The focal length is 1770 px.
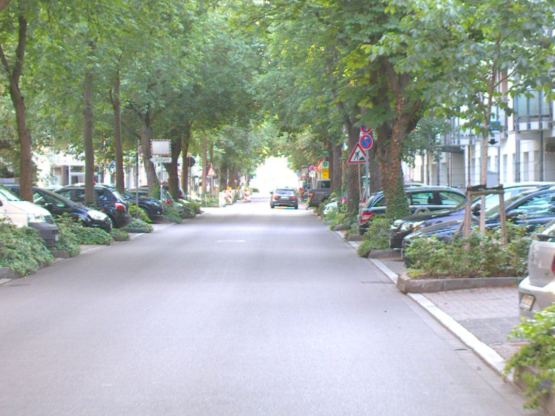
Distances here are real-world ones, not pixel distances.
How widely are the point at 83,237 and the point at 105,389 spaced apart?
27.1 meters

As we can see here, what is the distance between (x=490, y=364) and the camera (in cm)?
1564

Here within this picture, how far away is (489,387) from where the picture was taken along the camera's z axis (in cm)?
1368

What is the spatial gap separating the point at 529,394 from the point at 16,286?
1629 cm

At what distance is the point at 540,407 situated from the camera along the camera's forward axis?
12416 millimetres

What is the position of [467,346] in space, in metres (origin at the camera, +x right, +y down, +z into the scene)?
(1.85, 1.34, 17.24)

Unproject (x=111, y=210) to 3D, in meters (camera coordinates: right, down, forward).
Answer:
(-4.67, 0.08, 49.68)

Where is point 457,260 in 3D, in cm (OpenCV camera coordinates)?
(262, 76, 2564)

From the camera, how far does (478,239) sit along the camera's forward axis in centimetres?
2539

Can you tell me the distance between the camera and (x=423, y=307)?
22.7m

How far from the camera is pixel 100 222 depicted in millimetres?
49284

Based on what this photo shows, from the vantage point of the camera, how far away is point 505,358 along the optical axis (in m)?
15.8

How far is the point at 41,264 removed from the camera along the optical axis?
31957 millimetres

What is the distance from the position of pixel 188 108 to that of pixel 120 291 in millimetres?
51764

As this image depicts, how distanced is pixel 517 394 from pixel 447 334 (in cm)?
541

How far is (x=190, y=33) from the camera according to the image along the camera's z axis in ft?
165
